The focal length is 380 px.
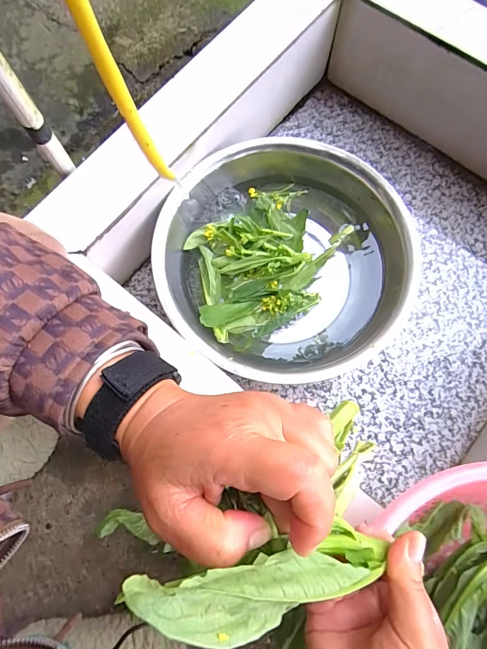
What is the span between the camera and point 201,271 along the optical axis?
1.940 feet

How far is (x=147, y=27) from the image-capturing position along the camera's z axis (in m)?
0.761

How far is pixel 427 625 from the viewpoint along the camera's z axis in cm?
19.6

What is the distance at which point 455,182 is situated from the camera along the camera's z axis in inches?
27.00

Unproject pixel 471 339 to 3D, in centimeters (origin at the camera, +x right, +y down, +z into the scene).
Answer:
(36.9, 2.5, 61.6)

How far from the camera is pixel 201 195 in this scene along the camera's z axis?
0.604 meters

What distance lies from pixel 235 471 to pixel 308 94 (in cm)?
77.4

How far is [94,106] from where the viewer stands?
2.349 feet

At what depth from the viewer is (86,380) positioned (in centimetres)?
20.5

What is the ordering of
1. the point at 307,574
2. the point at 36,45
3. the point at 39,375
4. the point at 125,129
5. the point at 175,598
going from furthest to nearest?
the point at 36,45, the point at 125,129, the point at 39,375, the point at 307,574, the point at 175,598

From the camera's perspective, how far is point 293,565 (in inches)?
6.77

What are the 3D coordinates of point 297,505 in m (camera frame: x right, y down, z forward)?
(0.021, 0.071, 0.149)

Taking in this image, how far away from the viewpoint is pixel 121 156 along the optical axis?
0.515 m

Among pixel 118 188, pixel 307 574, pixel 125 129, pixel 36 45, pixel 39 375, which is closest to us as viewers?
pixel 307 574

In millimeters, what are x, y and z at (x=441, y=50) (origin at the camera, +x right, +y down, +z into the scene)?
(290, -402, 557)

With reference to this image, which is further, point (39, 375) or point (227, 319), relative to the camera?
point (227, 319)

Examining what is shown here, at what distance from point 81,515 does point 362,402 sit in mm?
464

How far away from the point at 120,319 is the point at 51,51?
792mm

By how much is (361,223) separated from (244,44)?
1.006 ft

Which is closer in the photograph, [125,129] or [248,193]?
[125,129]

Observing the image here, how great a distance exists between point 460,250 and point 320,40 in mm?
420

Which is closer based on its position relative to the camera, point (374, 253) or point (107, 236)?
point (107, 236)

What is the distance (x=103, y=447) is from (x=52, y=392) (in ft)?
0.134
